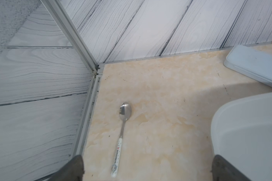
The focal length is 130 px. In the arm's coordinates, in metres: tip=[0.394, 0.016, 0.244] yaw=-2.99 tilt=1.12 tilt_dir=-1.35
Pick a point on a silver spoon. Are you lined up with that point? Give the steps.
Silver spoon: at (123, 122)
Spot straight below the gripper: (159, 179)
Gap right in the picture: about -0.088 m
Gap up in the picture: about 0.120 m
Picture right, in the arm's axes = (cos(yaw), sin(yaw)) = (cos(-2.99), sin(-2.99)) = (-0.989, -0.151)
Picture up, in the arm's axes = (-sin(yaw), cos(yaw)) = (0.151, -0.989)
Move = gap right * picture right + gap up * picture up = -0.088 * (-0.989, -0.151) + 0.120 * (0.151, -0.989) = (0.105, -0.105) m
Goal = tip + move = (0.394, 0.016) + (0.105, -0.105) = (0.499, -0.089) m
Distance to move = sqrt(0.105^2 + (-0.105)^2) = 0.148 m
Lined up (within 0.02 m)? 0.148 >= 0.02, so no
